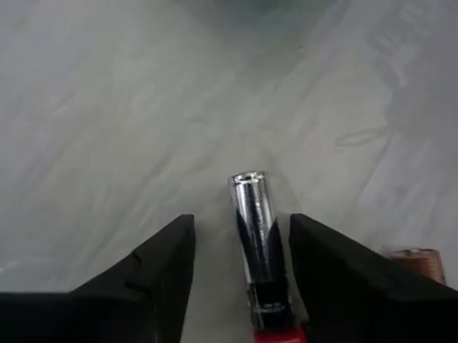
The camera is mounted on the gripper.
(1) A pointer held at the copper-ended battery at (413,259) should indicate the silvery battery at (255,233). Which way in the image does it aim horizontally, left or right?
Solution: Left.
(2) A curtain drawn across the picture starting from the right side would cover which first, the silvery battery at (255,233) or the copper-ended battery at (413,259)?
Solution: The copper-ended battery.
